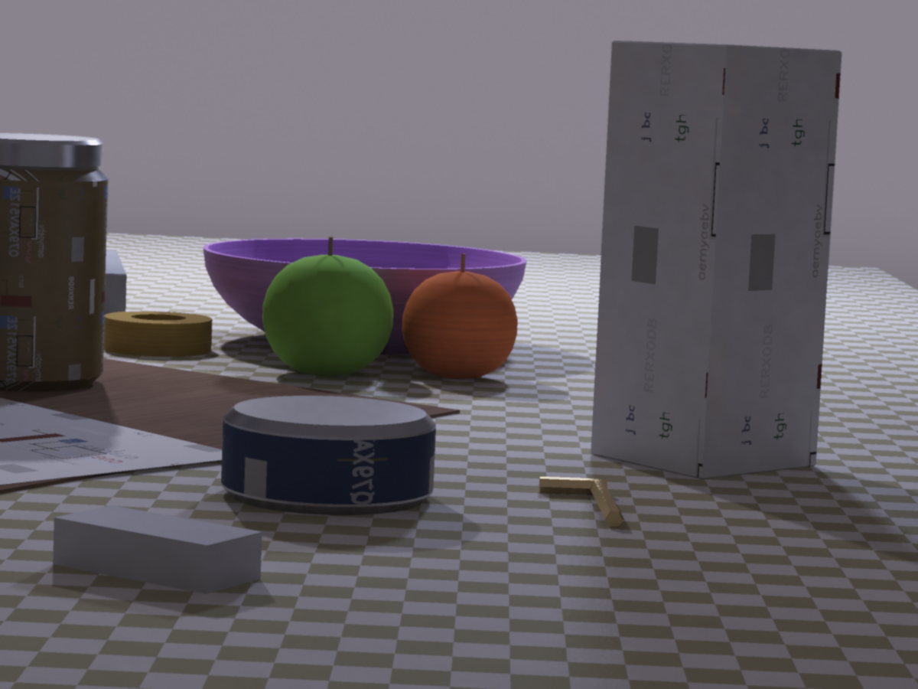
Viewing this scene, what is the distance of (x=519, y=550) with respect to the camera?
0.873 m

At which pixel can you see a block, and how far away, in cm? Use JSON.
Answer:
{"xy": [157, 549], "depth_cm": 79.1}

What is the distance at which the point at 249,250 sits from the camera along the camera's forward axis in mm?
1506

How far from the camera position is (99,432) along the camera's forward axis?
3.538 ft

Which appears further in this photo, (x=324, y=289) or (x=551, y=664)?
(x=324, y=289)

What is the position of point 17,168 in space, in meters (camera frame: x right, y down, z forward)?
(-0.217, -0.087, 1.179)

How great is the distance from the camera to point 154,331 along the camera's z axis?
1.359 meters

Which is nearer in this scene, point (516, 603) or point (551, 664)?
point (551, 664)

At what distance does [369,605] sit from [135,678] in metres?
0.120

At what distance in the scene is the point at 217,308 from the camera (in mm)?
1623

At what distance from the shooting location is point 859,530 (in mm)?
940

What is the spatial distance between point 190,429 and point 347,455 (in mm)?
202

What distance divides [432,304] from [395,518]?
1.268 ft

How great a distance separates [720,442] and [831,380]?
1.193 feet

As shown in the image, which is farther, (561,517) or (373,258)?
(373,258)

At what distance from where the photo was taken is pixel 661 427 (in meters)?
1.055

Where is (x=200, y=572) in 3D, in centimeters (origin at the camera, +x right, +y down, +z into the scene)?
(-8.5, 7.4, 78.2)

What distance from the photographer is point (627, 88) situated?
3.483ft
